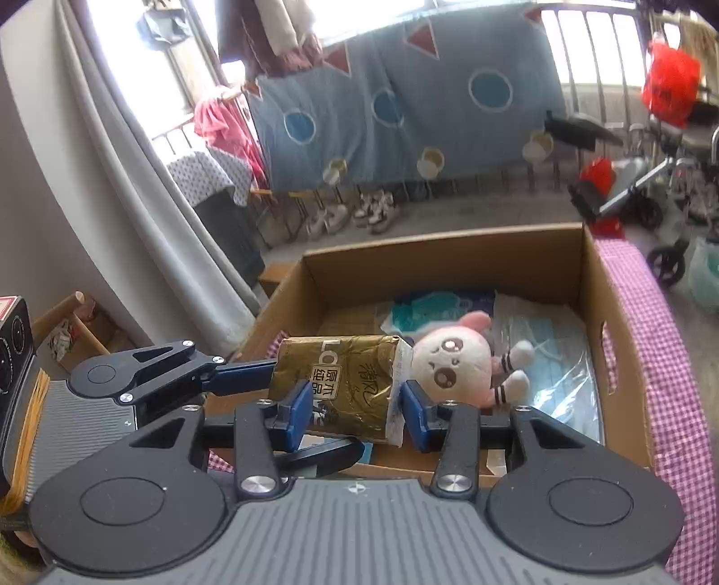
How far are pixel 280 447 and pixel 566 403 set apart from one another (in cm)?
28.7

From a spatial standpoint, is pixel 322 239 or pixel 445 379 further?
pixel 322 239

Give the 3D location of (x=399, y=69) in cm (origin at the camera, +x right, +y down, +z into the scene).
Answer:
(20.8, -116.5, 133.8)

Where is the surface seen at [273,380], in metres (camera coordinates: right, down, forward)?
(-0.040, 0.035, 0.156)

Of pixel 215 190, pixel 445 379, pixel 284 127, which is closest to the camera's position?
pixel 445 379

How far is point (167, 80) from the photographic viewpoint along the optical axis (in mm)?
1661

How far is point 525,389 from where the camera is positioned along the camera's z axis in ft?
0.92

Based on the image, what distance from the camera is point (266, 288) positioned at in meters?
1.42

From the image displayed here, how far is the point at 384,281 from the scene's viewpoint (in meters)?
0.45

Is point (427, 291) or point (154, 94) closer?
point (427, 291)

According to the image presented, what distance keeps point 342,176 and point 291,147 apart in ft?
1.20

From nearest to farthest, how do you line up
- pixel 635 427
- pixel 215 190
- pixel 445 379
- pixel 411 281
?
pixel 635 427 < pixel 445 379 < pixel 411 281 < pixel 215 190

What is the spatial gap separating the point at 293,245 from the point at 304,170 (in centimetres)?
47.2

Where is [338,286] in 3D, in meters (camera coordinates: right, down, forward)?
(-0.026, -0.029, 0.477)

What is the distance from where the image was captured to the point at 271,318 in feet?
1.31

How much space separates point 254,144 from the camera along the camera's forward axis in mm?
1958

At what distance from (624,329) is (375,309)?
0.32m

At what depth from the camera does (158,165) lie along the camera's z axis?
1.02 meters

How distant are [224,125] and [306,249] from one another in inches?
39.01

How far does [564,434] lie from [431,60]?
5.622 ft

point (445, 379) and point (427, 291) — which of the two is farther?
point (427, 291)

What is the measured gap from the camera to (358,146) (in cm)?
171.5

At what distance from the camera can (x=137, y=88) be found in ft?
4.78
